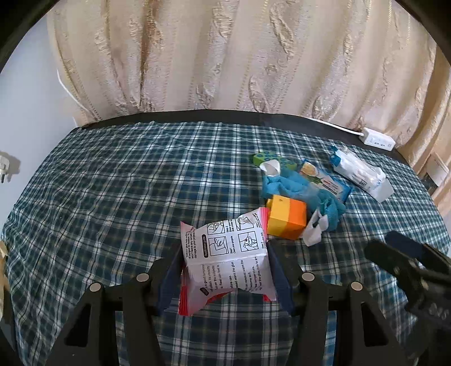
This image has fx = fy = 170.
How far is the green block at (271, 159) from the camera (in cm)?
25.3
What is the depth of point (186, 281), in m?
0.097
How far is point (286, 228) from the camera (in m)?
0.167
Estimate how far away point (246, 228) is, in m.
0.110
